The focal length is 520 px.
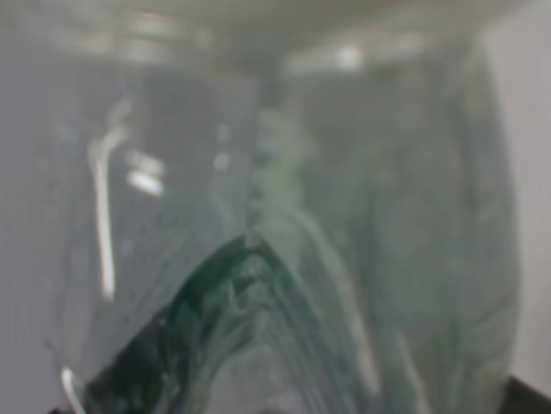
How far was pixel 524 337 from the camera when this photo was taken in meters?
0.284

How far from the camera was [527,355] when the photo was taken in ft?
0.932

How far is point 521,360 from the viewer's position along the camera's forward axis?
287 mm
